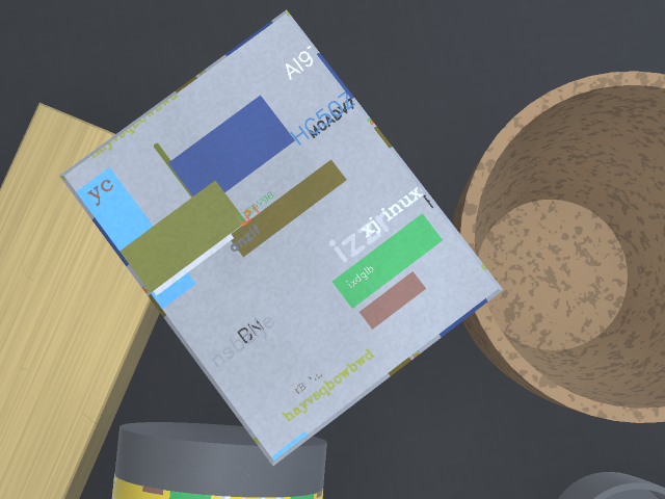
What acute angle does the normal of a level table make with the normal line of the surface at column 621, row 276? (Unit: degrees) 2 deg.
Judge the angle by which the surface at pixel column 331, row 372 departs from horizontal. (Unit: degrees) 0 deg.
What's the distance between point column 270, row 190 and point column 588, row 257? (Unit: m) 0.203 metres.
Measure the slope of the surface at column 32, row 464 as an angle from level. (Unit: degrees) 0 deg.
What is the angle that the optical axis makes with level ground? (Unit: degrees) 84 deg.
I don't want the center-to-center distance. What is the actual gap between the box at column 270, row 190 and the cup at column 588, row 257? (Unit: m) 0.004 metres.
